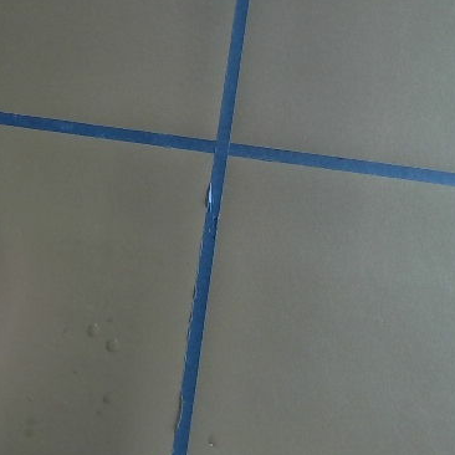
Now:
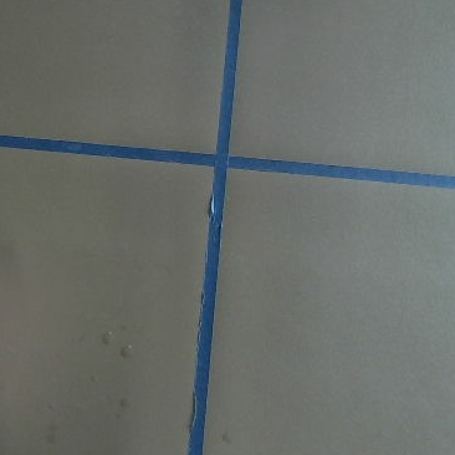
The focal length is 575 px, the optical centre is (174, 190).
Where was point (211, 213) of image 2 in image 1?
[208, 203]
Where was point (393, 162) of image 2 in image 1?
[405, 157]
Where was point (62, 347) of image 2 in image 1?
[45, 338]
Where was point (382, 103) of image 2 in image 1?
[397, 93]
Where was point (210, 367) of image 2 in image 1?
[199, 366]
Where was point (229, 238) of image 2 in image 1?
[226, 230]
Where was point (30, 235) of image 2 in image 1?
[15, 218]
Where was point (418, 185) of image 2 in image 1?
[430, 183]
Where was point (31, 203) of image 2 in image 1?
[18, 184]
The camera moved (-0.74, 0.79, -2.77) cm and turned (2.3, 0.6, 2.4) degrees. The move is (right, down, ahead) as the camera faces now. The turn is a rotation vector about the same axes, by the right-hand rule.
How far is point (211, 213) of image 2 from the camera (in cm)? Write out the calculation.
In image 1: (208, 203)
Lens distortion: small
Corrected for the turn = (208, 203) rotated by (-2.3, -0.6, -2.4) degrees = (203, 225)
Disparity in y = 225 − 213 = 12 px
Pixels from centre = 225 − 190 = 35 px
Depth = (focal length × move down − pixels from centre × move ahead) / disparity = (575 × 0.79 − 35 × (-2.77)) / 12 = (454.25 − (-96.95)) / 12 = 551.2 / 12 = 45.9 cm
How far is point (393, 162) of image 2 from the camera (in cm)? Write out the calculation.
In image 1: (405, 157)
Lens distortion: small
Corrected for the turn = (405, 157) rotated by (-2.3, -0.6, -2.4) degrees = (397, 171)
Disparity in y = 171 − 162 = 9 px, too small to triangulate
Depth by eye ≈ 46.7 cm
